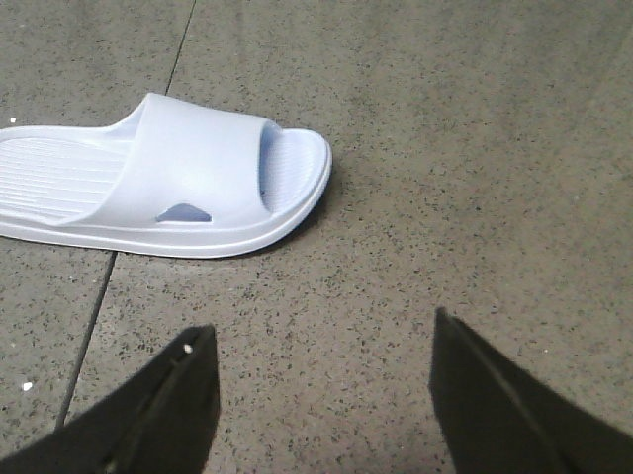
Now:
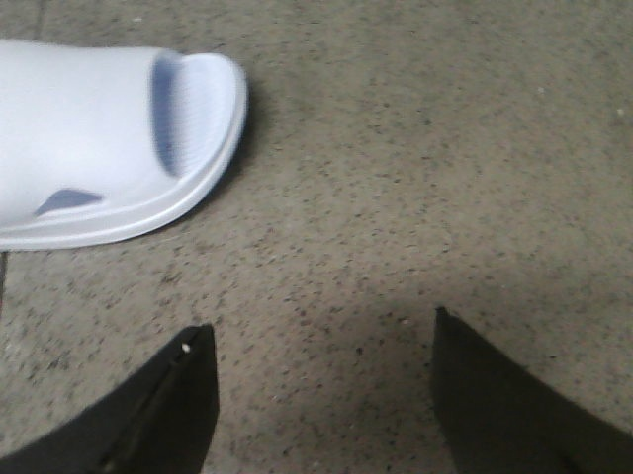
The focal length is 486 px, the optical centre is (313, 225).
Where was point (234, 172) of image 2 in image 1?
[313, 222]
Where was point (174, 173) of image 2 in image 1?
[268, 209]
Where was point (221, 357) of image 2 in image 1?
[288, 366]
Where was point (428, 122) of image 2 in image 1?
[478, 209]
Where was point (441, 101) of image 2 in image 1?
[490, 194]
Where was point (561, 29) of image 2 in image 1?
[592, 156]
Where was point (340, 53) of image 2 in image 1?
[407, 148]
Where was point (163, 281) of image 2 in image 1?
[244, 296]
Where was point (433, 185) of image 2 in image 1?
[483, 257]
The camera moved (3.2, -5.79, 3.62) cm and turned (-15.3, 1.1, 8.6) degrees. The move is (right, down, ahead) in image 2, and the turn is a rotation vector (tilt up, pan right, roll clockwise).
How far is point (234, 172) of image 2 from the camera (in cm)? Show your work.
In image 1: (313, 222)
Lens distortion: small
With the camera's turn undone = (313, 222) rotated by (15.3, -1.1, -8.6) degrees = (293, 90)
Shift in y = 90 − 172 = -82 px
Pixels from centre = 90 − 225 = -135 px
Depth = (focal length × move down − pixels from centre × move ahead) / shift = (486 × (-5.79) − (-135) × 3.62) / (-82) = (-2813.94 − (-488.7)) / (-82) = -2325.24 / (-82) = 28.4 cm
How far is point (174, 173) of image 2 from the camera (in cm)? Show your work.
In image 1: (268, 209)
Lens distortion: small
With the camera's turn undone = (268, 209) rotated by (15.3, -1.1, -8.6) degrees = (244, 83)
Shift in y = 83 − 173 = -90 px
Pixels from centre = 83 − 225 = -142 px
Depth = (focal length × move down − pixels from centre × move ahead) / shift = (486 × (-5.79) − (-142) × 3.62) / (-90) = (-2813.94 − (-514.04)) / (-90) = -2299.9 / (-90) = 25.6 cm
